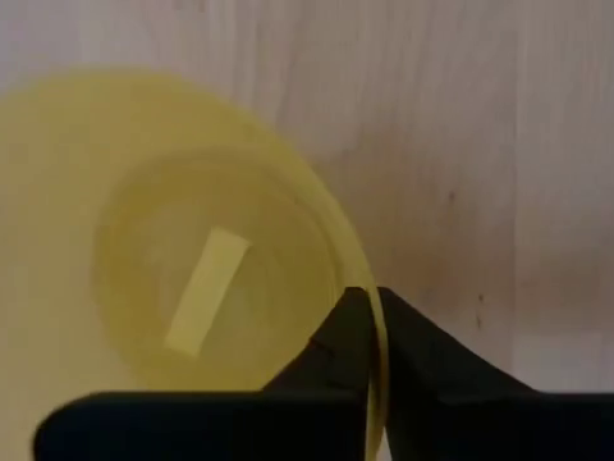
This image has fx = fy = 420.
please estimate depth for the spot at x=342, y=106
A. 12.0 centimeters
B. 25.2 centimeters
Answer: A
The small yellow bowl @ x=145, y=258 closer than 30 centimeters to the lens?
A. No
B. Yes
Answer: B
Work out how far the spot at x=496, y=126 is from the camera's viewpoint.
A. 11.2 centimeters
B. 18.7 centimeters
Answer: A
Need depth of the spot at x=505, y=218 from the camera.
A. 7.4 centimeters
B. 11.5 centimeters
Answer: B
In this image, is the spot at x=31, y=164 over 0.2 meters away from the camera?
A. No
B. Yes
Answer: A
